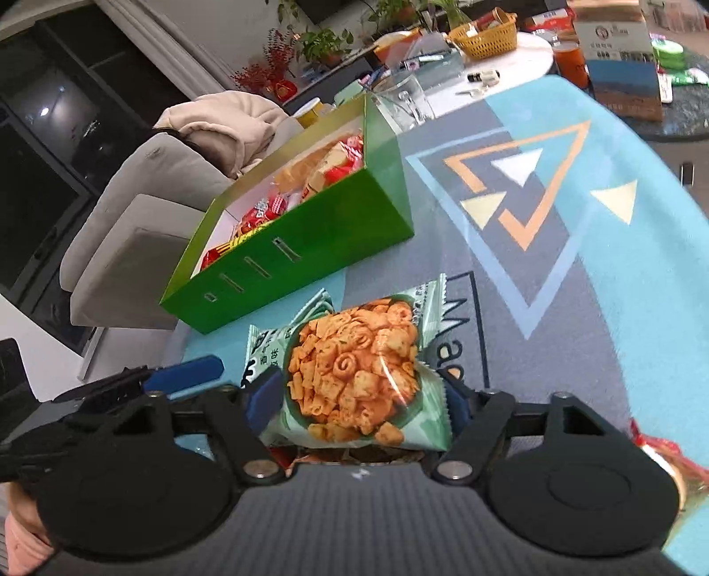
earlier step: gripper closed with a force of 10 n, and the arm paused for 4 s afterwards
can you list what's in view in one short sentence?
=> there's a gripper holding a snack packet, an open box of packets, a patterned tablecloth, a grey sofa, some plants and a basket.
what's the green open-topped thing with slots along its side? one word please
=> box
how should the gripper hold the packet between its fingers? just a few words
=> gently, so the contents don't get crushed
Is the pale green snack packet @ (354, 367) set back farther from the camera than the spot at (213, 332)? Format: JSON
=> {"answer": false}
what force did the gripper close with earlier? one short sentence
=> the gripper closed with a force of 10 n.
